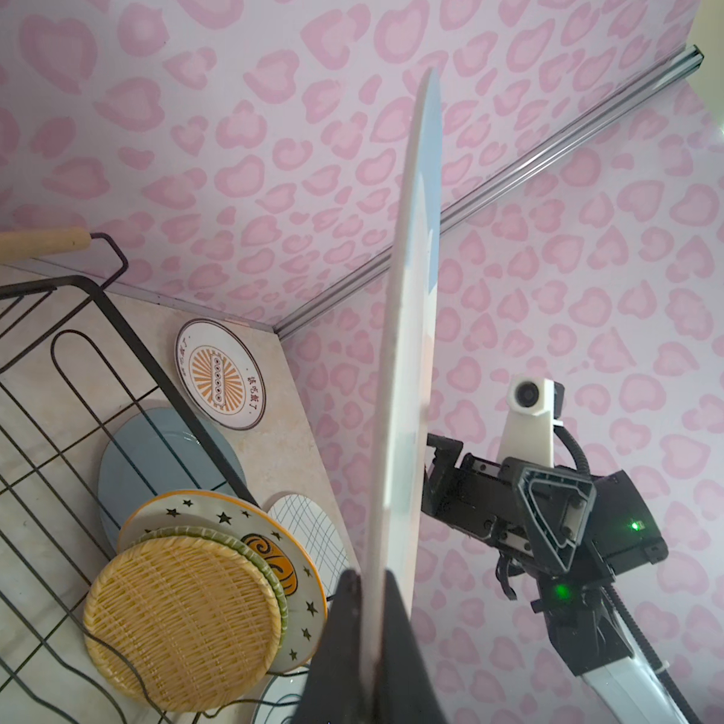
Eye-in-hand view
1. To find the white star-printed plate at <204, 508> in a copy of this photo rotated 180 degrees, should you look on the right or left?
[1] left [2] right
2
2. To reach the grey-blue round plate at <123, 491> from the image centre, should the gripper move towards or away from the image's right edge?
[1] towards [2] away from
2
